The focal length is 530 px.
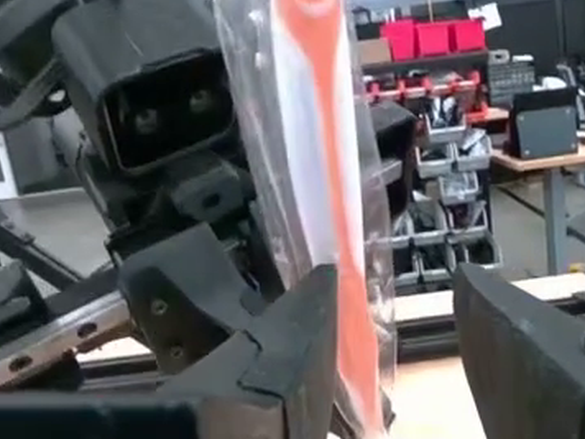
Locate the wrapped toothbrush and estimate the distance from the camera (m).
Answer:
(314, 109), 0.118 m

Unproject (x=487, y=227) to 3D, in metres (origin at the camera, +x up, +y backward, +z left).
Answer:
(-0.036, -2.208, -0.834)

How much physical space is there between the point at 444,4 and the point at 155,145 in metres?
5.216

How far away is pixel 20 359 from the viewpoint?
168 millimetres

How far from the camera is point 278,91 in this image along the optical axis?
11.7 cm

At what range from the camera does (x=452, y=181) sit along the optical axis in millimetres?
2142

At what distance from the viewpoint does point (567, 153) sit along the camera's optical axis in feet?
6.612

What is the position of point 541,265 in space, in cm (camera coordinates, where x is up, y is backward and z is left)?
(-25.1, -277.0, -134.8)

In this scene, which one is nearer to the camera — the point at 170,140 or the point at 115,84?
the point at 115,84

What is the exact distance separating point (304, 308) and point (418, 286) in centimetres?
222.9

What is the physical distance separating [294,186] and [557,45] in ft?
17.499

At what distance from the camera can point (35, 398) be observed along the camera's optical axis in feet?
0.123

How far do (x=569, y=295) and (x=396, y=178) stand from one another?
1.807ft

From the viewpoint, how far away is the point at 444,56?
6.782 feet

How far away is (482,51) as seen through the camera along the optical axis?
206.5cm

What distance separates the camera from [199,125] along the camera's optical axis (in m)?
0.182

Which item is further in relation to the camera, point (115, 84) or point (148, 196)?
point (148, 196)

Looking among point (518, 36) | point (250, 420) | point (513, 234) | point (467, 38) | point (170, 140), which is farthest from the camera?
point (518, 36)
